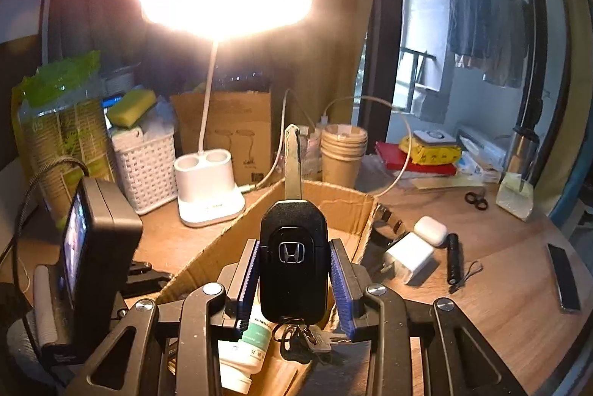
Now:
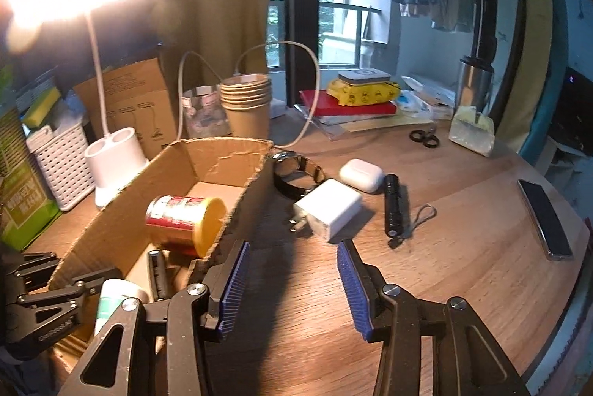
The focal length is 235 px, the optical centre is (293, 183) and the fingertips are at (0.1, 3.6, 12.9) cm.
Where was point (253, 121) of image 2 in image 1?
[348, 170]
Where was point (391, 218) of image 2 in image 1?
[453, 270]
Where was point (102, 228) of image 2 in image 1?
[217, 251]
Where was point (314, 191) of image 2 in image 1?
[399, 241]
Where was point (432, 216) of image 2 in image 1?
[479, 270]
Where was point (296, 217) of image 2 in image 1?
[386, 262]
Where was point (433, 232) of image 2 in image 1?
[479, 283]
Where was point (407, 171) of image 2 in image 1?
[463, 230]
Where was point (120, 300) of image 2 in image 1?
[261, 326]
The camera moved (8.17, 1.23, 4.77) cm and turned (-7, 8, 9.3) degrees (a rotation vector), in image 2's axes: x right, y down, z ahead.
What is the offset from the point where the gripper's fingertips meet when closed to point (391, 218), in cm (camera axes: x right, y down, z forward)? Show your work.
In image 1: (453, 270)
Lens distortion: too large to triangulate
Depth ≈ 22.3 cm
Right of the camera ≈ 10.0 cm
Down from the camera ≈ 3.6 cm
Offset = (right, down, depth) - fingertips = (10.0, 3.6, 22.3) - (0.1, 3.6, 12.9) = (9.9, 0.0, 9.4) cm
Between the fingers? no
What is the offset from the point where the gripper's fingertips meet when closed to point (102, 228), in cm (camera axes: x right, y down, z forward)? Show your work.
In image 1: (217, 251)
Lens distortion: too large to triangulate
Depth ≈ 15.9 cm
Right of the camera ≈ -17.5 cm
Down from the camera ≈ 4.2 cm
Offset = (right, down, depth) - fingertips = (-17.5, 4.2, 15.9) - (0.1, 3.6, 12.9) = (-17.6, 0.6, 3.0) cm
Between the fingers? no
